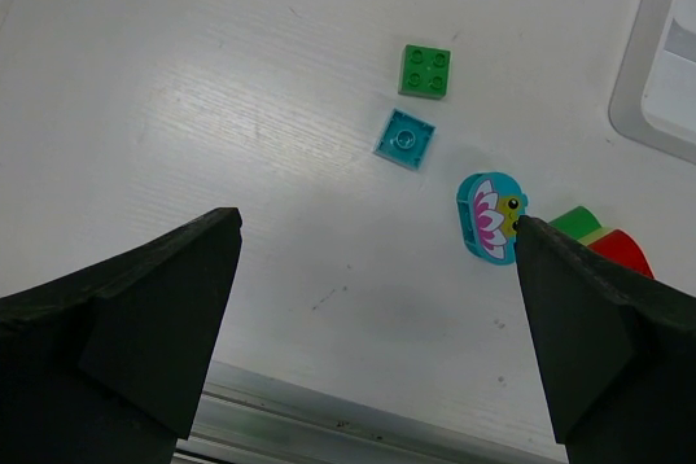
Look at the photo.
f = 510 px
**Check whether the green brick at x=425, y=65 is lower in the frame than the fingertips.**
nope

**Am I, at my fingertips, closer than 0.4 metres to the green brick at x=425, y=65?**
yep

